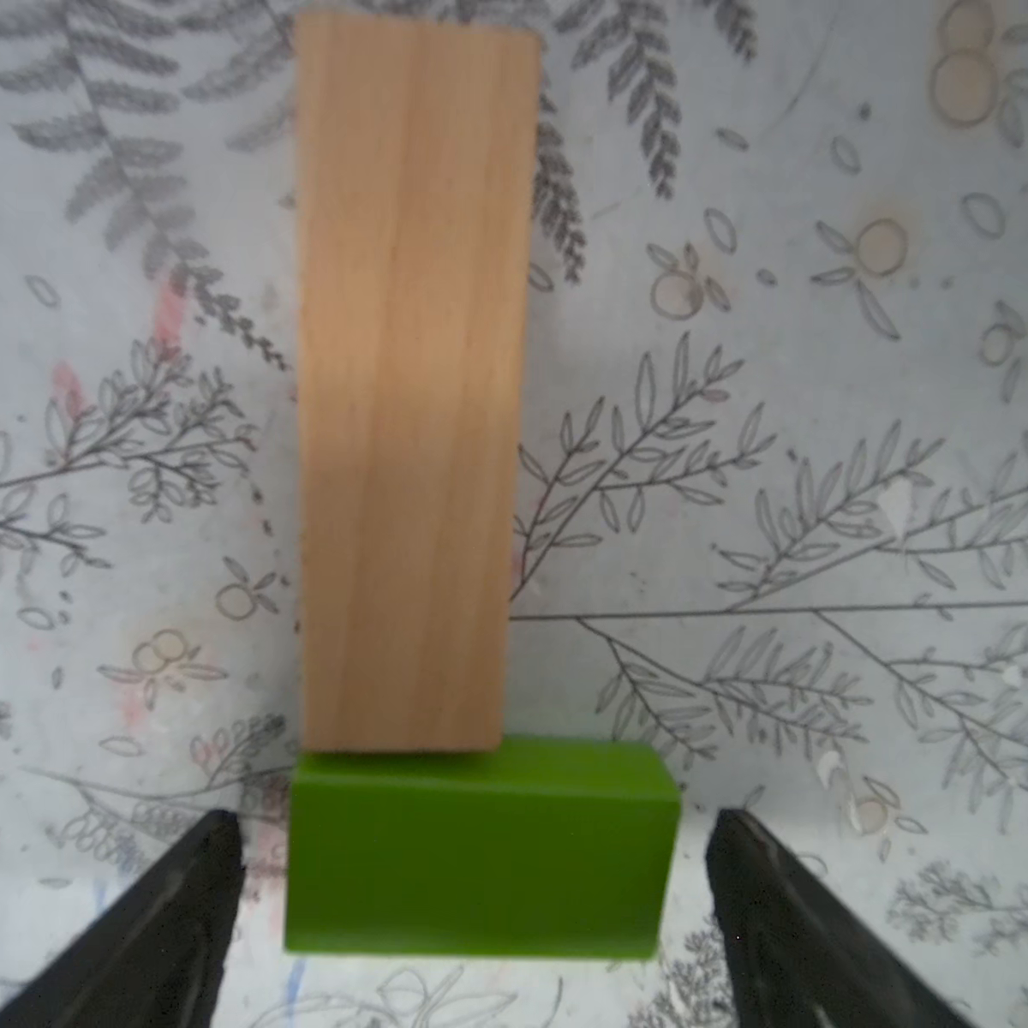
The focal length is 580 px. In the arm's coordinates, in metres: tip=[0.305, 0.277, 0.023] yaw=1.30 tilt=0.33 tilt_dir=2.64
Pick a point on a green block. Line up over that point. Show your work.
Green block: at (510, 851)
Where the gripper would land: (479, 842)
Gap right in the image ≈ 0.004 m
Gap up in the image ≈ 0.003 m
Image right, in the arm's axes = (cos(yaw), sin(yaw)) = (cos(1.30), sin(1.30)) = (0.267, 0.964)
Image up, in the arm's axes = (-sin(yaw), cos(yaw)) = (-0.964, 0.267)
Move = gap right · image right + gap up · image up = 0.004 · (0.267, 0.964) + 0.003 · (-0.964, 0.267) = (-0.002, 0.005) m
Goal = tip + move = (0.305, 0.277) + (-0.002, 0.005) = (0.303, 0.282) m
Distance to move = √((-0.002)² + 0.005²) = 0.005 m
Lined up before moving (within 0.02 m)? 0.005 < 0.02, so yes
